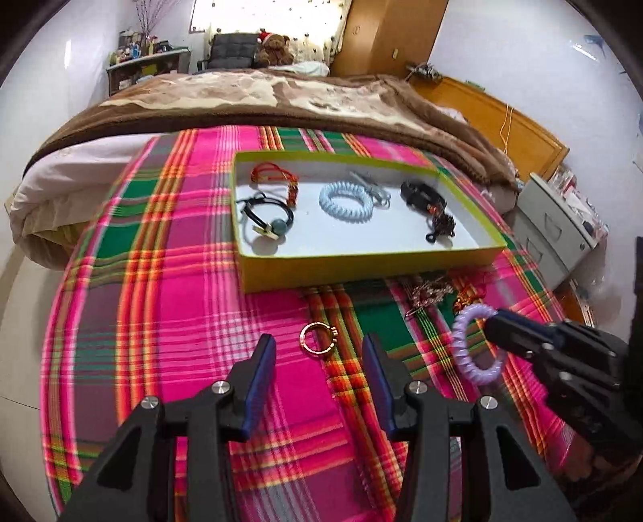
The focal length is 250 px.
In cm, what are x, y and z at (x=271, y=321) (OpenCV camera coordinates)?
(-2.8, 2.8, 14.7)

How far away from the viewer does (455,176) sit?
0.402m

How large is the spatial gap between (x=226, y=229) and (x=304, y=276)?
0.082 m

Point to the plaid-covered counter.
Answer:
(181, 321)

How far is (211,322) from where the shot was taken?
5.43 inches

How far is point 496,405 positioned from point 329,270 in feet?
0.403

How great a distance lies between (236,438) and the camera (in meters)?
0.064

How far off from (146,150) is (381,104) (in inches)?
52.95

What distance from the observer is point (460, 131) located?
823mm

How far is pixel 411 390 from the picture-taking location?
0.074 metres

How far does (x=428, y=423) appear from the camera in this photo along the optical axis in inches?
2.32

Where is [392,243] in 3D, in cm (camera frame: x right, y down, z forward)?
(6.9, -3.1, 21.8)

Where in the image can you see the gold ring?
(318, 339)

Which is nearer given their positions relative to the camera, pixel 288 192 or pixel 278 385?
pixel 278 385

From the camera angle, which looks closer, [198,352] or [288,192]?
[198,352]

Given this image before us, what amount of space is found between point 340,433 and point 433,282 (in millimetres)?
146

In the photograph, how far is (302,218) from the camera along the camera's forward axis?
0.698 feet

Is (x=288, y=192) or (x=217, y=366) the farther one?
(x=288, y=192)

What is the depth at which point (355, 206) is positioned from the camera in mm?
242
